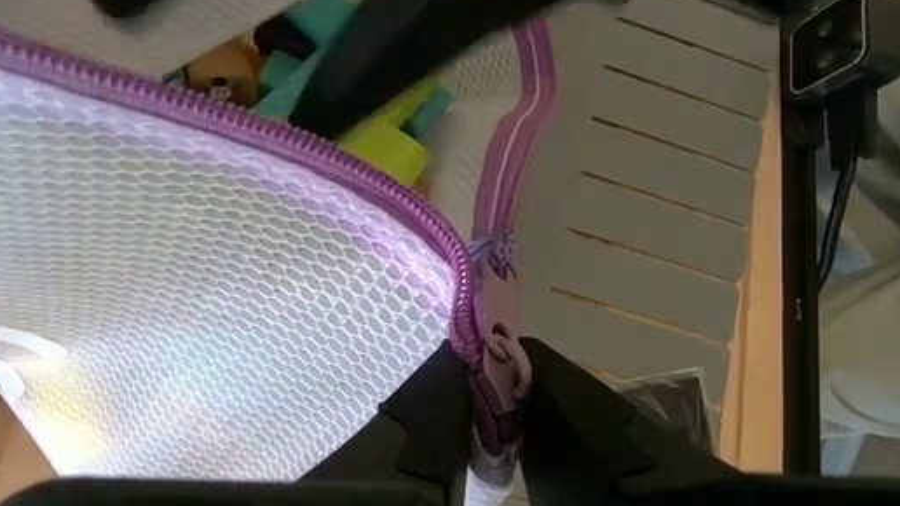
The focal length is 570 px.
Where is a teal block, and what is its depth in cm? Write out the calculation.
Location: (433, 107)
Edges: (410, 134), (447, 91)
Apparent size = sqrt((447 - 410)^2 + (134 - 91)^2) = 57 px
Real size ≈ 2.7 cm
Depth = focal length * real size / apparent size = 570 * 2.7 / 57 = 27.0 cm
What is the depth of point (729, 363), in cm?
29.3
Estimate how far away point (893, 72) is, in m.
0.282
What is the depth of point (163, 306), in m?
0.141
